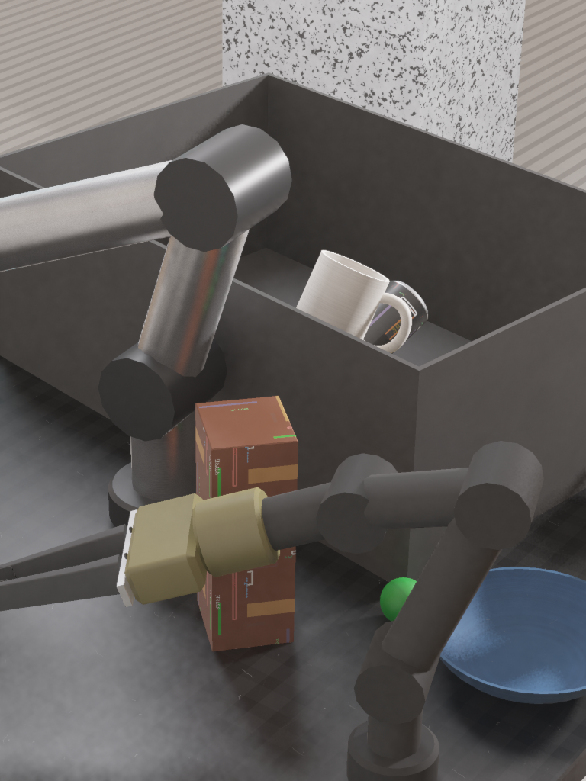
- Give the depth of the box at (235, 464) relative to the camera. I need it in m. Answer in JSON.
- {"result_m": 1.46}
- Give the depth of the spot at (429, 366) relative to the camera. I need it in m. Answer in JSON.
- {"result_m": 1.52}
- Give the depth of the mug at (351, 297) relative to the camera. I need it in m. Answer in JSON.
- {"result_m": 1.68}
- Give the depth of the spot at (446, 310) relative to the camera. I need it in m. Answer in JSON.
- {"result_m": 2.04}
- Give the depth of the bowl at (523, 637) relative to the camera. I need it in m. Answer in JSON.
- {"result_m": 1.56}
